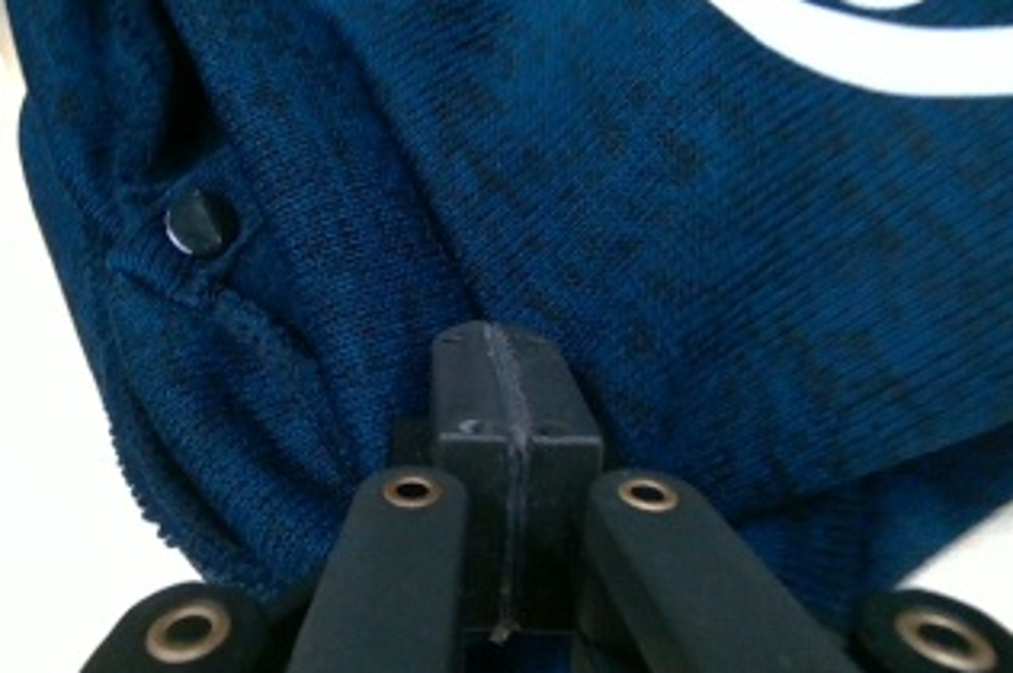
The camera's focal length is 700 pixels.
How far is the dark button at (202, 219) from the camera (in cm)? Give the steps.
Physical size ≈ 1.5 cm
Edges: (186, 252), (215, 195)
Size in pixels = √((215 − 186)² + (252 − 195)²) = 64 px
Distance = focal length × physical size / size in pixels = 700 × 1.5 / 64 = 16.4 cm
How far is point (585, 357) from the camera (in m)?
0.119
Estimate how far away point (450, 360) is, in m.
0.099
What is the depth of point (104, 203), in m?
0.165
